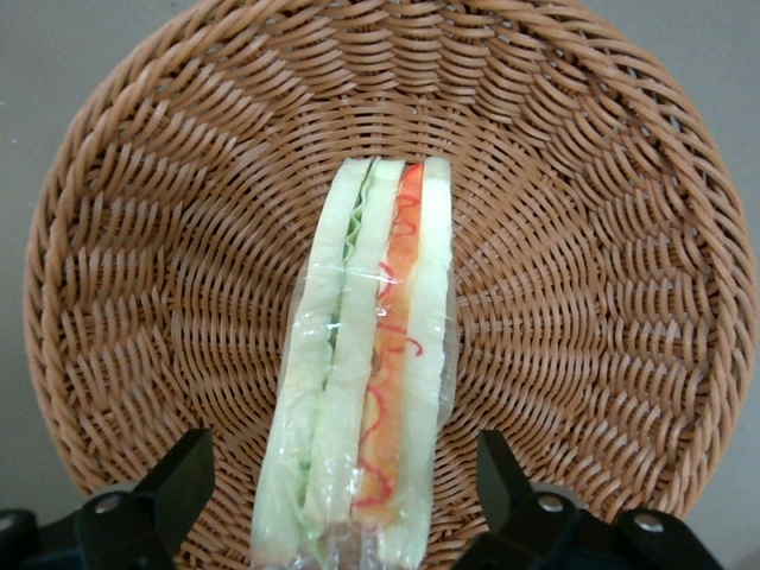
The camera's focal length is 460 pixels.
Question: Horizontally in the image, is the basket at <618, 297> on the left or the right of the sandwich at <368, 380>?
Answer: right

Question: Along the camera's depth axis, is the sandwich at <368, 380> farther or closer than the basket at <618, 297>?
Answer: closer

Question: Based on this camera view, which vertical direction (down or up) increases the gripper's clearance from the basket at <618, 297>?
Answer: down

